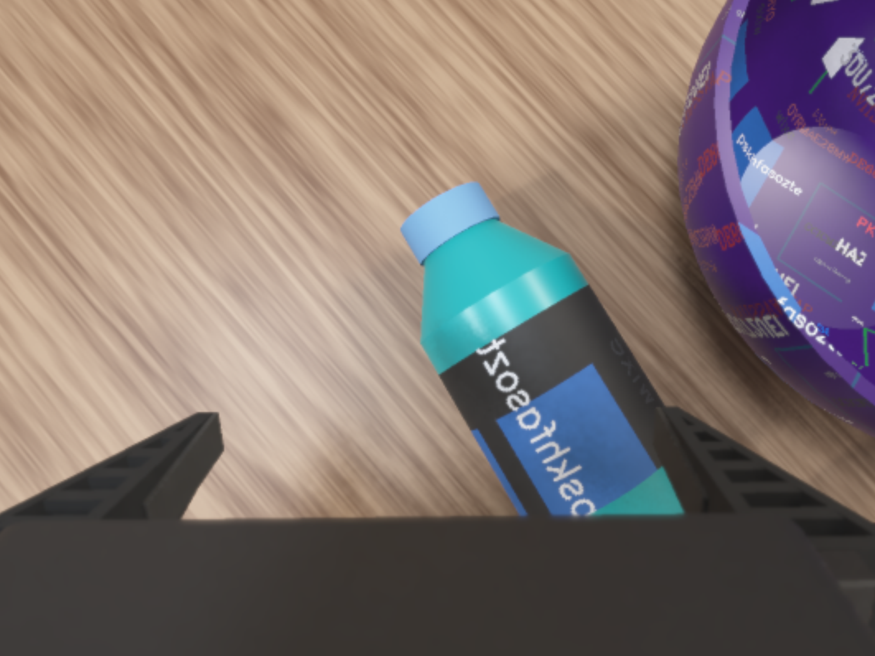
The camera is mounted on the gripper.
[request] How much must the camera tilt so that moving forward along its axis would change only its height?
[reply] approx. 7 deg
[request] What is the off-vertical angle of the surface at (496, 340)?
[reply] approx. 67 deg
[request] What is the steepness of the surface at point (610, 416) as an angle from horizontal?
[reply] approx. 11 deg
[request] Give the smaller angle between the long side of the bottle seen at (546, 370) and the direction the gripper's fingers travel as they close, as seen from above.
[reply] approx. 60 deg
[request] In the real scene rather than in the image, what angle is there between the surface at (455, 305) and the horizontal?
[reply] approx. 46 deg
